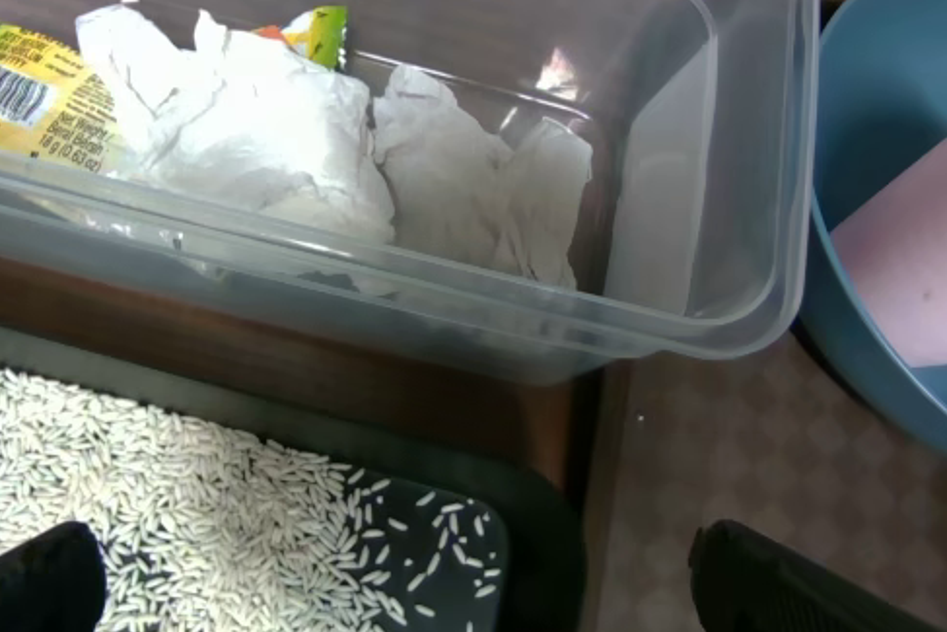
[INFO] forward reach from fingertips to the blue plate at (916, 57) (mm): 206
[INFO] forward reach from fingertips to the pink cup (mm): 99
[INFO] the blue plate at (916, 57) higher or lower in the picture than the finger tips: higher
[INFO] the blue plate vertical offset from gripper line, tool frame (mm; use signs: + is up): +61
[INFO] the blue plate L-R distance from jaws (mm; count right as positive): +211
